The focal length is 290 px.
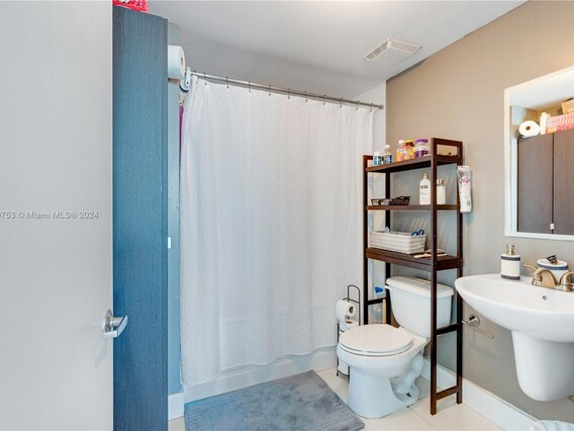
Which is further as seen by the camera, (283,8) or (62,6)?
(283,8)

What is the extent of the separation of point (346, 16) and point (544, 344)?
6.10 feet

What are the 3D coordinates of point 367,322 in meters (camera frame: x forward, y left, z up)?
(2.23, -0.63, -0.83)

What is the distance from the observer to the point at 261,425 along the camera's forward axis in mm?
1639

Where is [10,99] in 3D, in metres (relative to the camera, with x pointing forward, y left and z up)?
(0.46, 0.43, 0.18)

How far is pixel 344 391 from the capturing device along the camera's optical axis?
1.95 meters

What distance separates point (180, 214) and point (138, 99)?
2.69 feet

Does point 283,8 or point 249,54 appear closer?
point 283,8

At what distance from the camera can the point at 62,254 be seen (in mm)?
599

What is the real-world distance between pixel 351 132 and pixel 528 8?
1168mm

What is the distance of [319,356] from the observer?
223cm

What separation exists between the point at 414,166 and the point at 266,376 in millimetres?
1841

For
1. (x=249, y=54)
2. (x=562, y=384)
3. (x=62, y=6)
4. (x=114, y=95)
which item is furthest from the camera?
(x=249, y=54)

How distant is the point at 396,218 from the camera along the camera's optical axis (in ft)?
7.78

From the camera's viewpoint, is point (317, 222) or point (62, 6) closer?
point (62, 6)

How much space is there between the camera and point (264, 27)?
1696 millimetres

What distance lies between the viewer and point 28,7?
0.50 meters

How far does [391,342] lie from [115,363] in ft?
4.64

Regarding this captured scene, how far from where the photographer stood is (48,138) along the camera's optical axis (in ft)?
1.79

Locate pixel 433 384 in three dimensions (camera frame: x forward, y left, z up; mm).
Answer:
(1695, -866, -1002)

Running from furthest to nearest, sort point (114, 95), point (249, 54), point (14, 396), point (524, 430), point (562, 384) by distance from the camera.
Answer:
point (249, 54) → point (524, 430) → point (562, 384) → point (114, 95) → point (14, 396)

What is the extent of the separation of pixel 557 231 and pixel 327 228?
1.28 meters

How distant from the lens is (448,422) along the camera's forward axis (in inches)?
64.4
